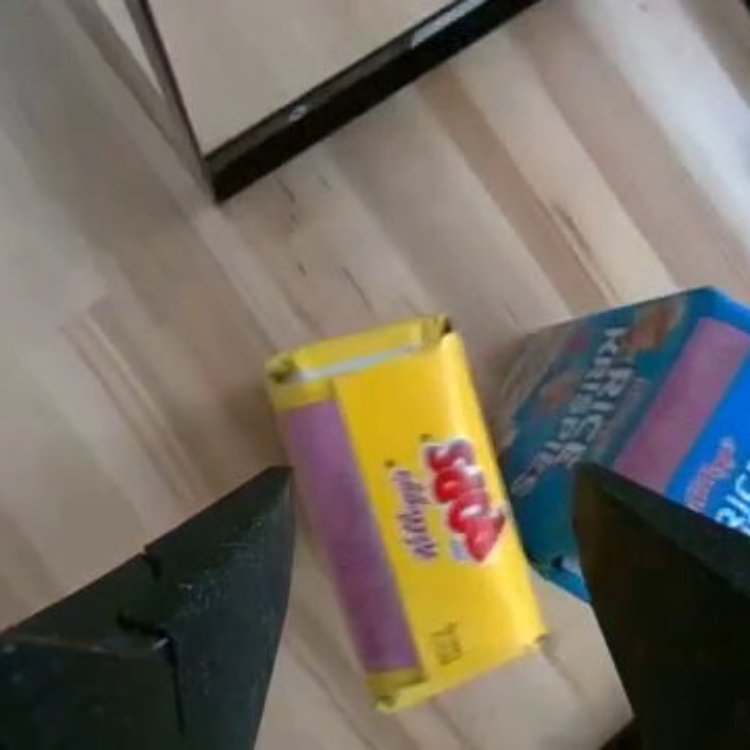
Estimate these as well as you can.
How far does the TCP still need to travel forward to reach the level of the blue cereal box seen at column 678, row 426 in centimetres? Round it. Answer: 3
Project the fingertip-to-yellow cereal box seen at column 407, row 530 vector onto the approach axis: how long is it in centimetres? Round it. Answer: 3
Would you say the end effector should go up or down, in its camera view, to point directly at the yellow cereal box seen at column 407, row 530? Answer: down
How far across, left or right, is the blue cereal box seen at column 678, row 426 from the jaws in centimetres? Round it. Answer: right by 5
